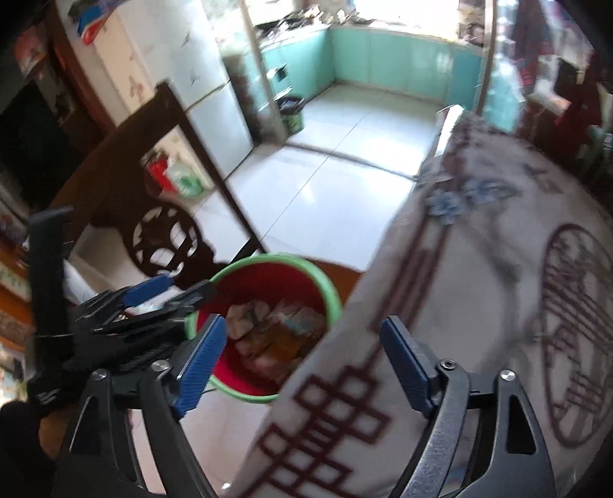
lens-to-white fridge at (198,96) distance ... 106.0 cm
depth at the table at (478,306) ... 21.8 cm
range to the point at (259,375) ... 41.5 cm
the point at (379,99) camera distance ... 189.8 cm
